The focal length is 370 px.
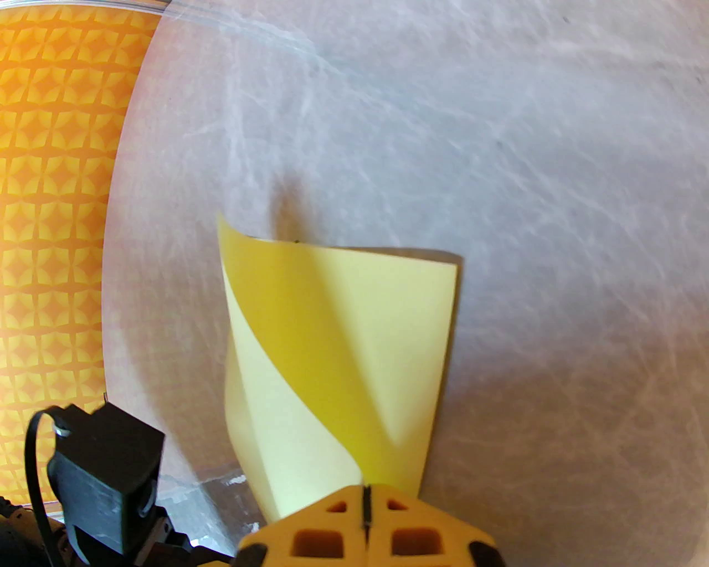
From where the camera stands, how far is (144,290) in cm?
25.9

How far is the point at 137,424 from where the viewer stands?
0.389 ft

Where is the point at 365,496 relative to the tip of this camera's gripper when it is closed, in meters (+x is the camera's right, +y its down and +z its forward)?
(-0.001, -0.003, -0.010)

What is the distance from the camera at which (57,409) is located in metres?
0.097

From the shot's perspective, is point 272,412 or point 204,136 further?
point 204,136

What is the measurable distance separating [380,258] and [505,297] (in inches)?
1.35

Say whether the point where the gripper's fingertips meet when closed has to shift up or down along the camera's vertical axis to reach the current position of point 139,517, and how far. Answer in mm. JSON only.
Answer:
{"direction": "down", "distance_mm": 29}

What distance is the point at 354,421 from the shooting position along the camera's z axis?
9.7 cm

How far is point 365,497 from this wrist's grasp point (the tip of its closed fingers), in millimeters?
11

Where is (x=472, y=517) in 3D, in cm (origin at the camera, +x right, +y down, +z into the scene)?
(2.8, 5.4, 7.9)

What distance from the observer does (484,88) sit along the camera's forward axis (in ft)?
0.238

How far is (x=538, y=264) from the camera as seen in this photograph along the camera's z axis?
69 mm

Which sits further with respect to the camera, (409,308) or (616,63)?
(409,308)

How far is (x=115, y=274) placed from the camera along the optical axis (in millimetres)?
368

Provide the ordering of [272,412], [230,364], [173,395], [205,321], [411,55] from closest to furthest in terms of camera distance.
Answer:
[411,55]
[272,412]
[230,364]
[205,321]
[173,395]

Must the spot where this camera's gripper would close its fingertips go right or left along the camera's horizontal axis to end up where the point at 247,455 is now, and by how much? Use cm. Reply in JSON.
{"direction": "left", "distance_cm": 4.8}

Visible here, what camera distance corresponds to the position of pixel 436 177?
0.084 m

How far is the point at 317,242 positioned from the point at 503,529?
0.318 ft

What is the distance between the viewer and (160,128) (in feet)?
0.803

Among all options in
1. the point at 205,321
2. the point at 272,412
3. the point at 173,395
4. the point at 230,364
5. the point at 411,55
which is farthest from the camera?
the point at 173,395

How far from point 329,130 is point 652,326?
103 mm

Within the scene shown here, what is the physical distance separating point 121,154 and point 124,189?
0.100 metres

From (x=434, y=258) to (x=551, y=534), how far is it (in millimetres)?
73

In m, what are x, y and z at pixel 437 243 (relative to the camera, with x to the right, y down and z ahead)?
(0.018, -0.014, 0.085)

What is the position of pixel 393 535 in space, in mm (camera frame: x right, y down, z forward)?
(7, 49, 68)

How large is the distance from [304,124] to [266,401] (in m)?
0.094
